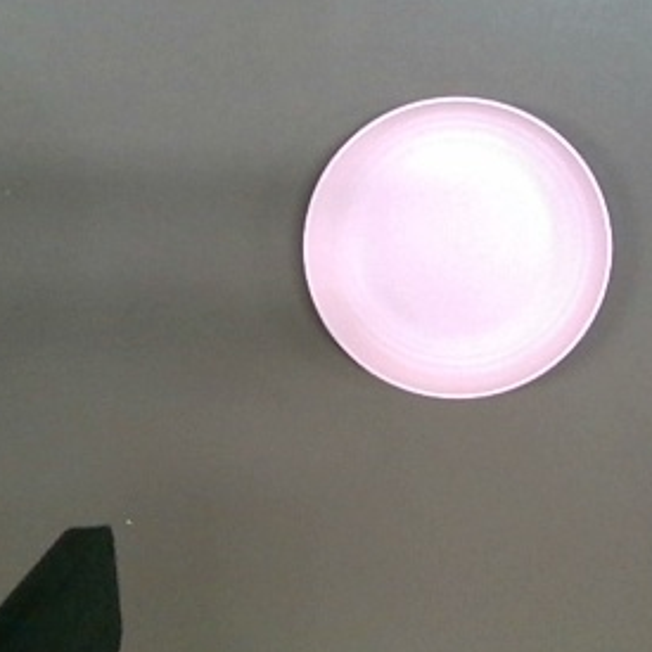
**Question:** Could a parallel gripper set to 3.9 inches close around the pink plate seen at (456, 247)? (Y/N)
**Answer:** N

